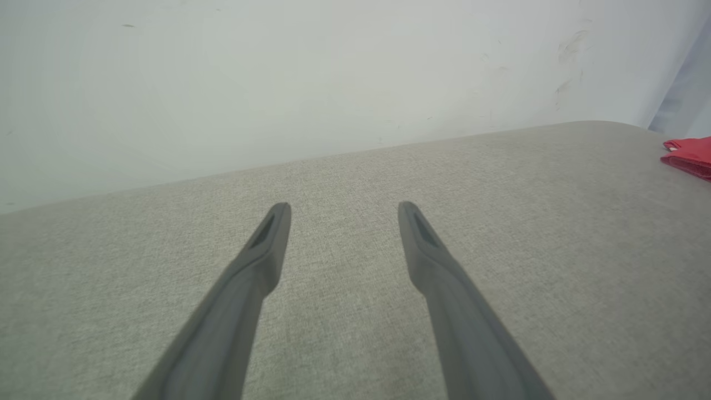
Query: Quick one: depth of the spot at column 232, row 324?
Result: It's about 6.3 centimetres away.
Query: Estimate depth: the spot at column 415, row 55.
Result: Looks like 49.9 centimetres.
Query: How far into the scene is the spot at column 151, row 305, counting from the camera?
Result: 16.2 centimetres from the camera.
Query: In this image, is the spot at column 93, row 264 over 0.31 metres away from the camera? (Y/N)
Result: N
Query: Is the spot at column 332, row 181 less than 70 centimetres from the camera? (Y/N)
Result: Y
